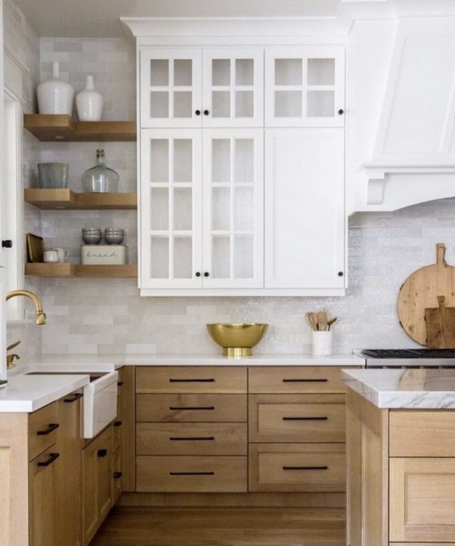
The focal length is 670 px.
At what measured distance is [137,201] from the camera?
3998 mm

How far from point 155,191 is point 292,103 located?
976 millimetres

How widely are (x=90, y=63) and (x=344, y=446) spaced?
283 centimetres

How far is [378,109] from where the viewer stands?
380 cm

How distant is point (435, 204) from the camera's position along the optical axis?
427 centimetres

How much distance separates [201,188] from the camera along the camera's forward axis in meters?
4.00

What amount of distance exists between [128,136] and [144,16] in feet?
2.32

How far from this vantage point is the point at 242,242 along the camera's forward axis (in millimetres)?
4039

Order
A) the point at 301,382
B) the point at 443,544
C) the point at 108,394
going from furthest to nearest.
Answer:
the point at 301,382 → the point at 108,394 → the point at 443,544

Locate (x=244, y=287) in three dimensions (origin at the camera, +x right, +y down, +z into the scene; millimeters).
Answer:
(100, 84, 3996)

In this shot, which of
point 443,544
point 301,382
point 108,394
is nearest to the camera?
point 443,544

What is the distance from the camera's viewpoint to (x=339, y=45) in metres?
3.99

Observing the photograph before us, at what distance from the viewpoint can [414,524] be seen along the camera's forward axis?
6.53 ft

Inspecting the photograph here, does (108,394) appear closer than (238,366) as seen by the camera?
Yes

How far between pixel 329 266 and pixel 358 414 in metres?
1.66

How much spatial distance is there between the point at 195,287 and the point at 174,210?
47 centimetres

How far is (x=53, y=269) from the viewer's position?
3.87 metres

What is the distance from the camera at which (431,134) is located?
3.75m

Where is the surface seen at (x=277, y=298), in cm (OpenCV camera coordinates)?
(32, 16, 429)

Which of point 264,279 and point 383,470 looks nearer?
point 383,470

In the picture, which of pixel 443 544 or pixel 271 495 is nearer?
pixel 443 544

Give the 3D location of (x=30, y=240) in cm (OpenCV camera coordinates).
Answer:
(-115, -19, 394)

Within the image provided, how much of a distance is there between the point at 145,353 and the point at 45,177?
4.08 ft
